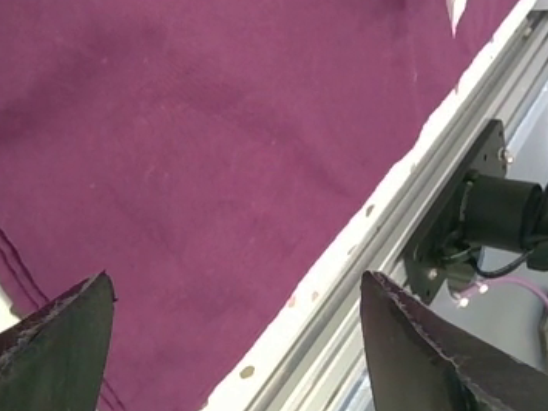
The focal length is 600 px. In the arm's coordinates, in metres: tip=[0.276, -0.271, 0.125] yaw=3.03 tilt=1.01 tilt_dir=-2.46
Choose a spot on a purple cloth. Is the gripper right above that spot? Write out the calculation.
Purple cloth: pixel (156, 93)
Going straight down, the gripper lands at: (18, 206)
Offset right in the picture ~ 0.066 m
Offset up in the picture ~ 0.038 m
Picture right, in the arm's axes = (cos(yaw), sin(yaw)) = (cos(3.03), sin(3.03)) = (-0.994, 0.111)
Picture up, in the arm's axes = (-sin(yaw), cos(yaw)) = (-0.111, -0.994)
Move = offset right * picture right + offset up * picture up = 0.066 * (-0.994, 0.111) + 0.038 * (-0.111, -0.994) = (-0.070, -0.030) m
Target = tip + move = (0.276, -0.271) + (-0.070, -0.030) = (0.206, -0.301) m
Distance to move = sqrt((-0.070)**2 + (-0.030)**2) = 0.076 m
Lined up (within 0.02 m)? 0.076 >= 0.02, so no
